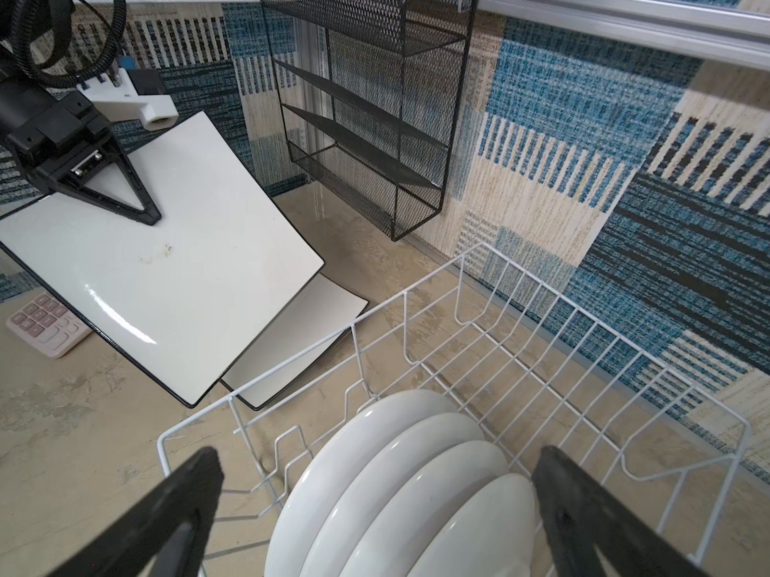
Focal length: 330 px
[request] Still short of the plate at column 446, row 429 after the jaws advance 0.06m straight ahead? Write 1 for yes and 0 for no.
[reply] 1
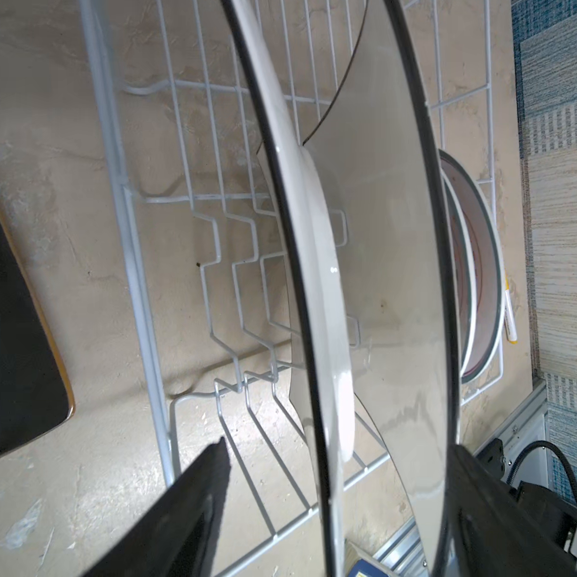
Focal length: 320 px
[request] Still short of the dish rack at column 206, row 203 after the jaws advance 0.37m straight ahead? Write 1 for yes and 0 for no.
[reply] 0
